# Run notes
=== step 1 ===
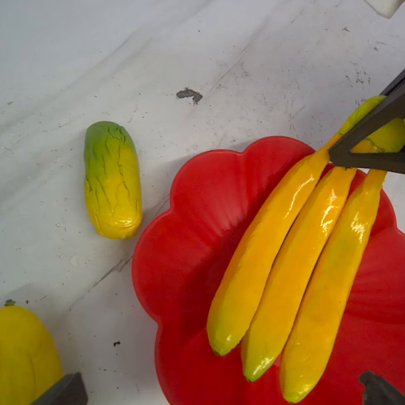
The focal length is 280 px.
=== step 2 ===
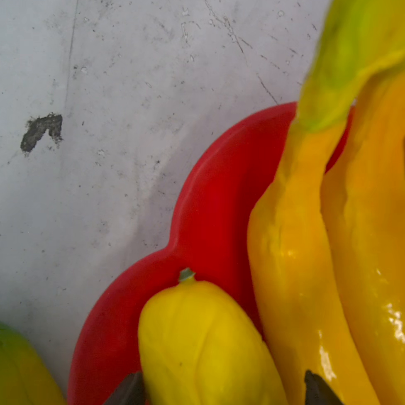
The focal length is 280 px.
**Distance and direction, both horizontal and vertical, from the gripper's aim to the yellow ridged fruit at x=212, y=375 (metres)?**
left 0.003 m, up 0.016 m

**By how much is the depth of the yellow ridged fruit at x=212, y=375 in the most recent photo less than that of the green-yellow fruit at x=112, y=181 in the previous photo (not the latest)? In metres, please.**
0.155 m

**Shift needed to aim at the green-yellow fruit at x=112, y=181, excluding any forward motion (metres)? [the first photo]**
left 0.093 m, up 0.017 m

